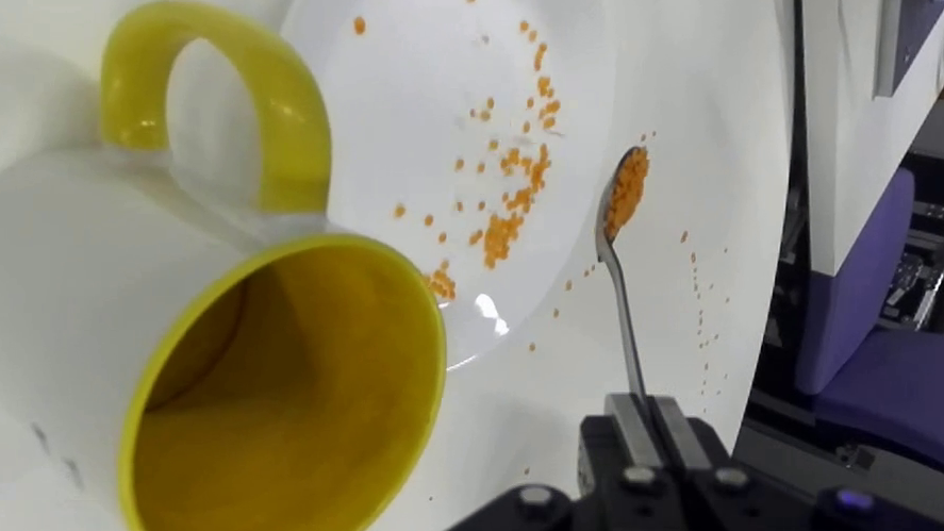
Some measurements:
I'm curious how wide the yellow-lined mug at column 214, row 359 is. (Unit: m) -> 0.075 m
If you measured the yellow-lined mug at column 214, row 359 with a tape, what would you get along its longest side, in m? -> 0.117 m
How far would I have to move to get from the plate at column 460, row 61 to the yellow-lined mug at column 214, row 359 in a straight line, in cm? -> 14.3 cm
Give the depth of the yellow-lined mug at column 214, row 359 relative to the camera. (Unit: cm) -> 22.8 cm
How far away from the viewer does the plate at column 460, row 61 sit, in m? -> 0.275 m
